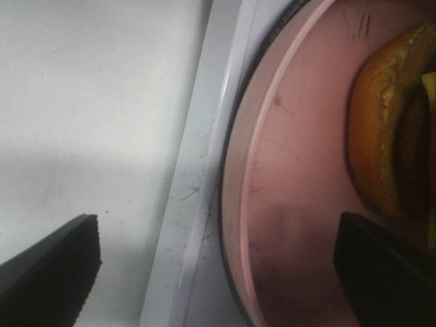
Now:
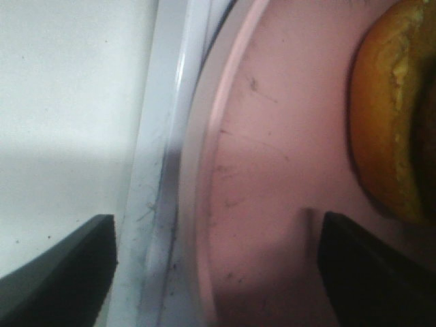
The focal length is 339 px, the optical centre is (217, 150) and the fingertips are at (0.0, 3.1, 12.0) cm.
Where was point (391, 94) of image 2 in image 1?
[380, 113]
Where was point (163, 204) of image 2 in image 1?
[205, 187]
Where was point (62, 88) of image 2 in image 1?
[126, 94]
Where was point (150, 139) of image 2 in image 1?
[195, 139]
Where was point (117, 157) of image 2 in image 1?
[164, 154]
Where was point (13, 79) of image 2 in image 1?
[92, 86]
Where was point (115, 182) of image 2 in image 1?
[161, 172]
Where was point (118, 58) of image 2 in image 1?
[169, 72]
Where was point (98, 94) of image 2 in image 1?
[152, 100]
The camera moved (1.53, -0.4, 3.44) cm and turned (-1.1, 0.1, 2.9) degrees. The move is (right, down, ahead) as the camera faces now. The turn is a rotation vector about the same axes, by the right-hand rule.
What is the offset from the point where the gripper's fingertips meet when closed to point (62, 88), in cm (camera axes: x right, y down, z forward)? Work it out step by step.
In image 1: (126, 94)
Lens distortion: small
Corrected for the turn = (126, 94) rotated by (1.1, -0.1, -2.9) degrees = (122, 92)
Shift in x = 122 − 62 = 60 px
Pixels from centre = 122 − 217 = -95 px
Depth = (focal length × move right − pixels from centre × move ahead) / shift = (339 × 1.53 − (-95) × 3.44) / 60 = (518.67 − (-326.8)) / 60 = 845.47 / 60 = 14.1 cm
Right of the camera = (x − centre x) × depth / focal length = (62 − 217) × 14.1 / 339 = -6.4 cm
Down from the camera = (y − centre y) × depth / focal length = (88 − 150) × 14.1 / 339 = -2.6 cm
Offset = (right, down, depth) − fingertips = (-6.4, -2.6, 14.1) − (0.0, 3.1, 12.0) = (-6.4, -5.7, 2.1) cm
Between the fingers? no
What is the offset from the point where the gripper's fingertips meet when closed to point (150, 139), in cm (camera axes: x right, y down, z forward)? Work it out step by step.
In image 1: (195, 139)
Lens distortion: small
Corrected for the turn = (195, 139) rotated by (1.1, -0.1, -2.9) degrees = (194, 134)
Shift in x = 194 − 150 = 44 px
Pixels from centre = 194 − 217 = -23 px
Depth = (focal length × move right − pixels from centre × move ahead) / shift = (339 × 1.53 − (-23) × 3.44) / 44 = (518.67 − (-79.12)) / 44 = 597.79 / 44 = 13.6 cm
Right of the camera = (x − centre x) × depth / focal length = (150 − 217) × 13.6 / 339 = -2.7 cm
Down from the camera = (y − centre y) × depth / focal length = (139 − 150) × 13.6 / 339 = -0.4 cm
Offset = (right, down, depth) − fingertips = (-2.7, -0.4, 13.6) − (0.0, 3.1, 12.0) = (-2.7, -3.5, 1.6) cm
Between the fingers? no
